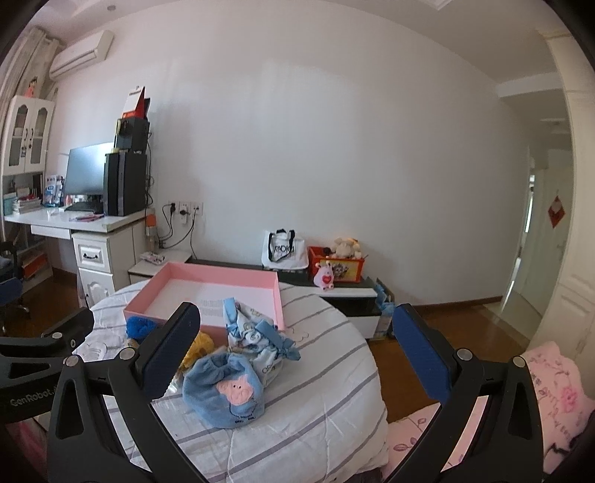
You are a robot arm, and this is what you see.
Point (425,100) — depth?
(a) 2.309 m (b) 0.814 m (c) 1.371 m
(c) 1.371 m
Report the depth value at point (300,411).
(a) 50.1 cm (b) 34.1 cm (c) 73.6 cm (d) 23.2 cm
(d) 23.2 cm
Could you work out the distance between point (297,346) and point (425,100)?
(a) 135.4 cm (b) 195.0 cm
(b) 195.0 cm
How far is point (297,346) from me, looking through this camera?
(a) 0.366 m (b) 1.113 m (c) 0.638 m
(a) 0.366 m
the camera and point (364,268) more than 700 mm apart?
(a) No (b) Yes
(b) Yes
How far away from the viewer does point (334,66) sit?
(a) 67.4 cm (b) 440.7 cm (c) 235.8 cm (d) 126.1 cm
(d) 126.1 cm
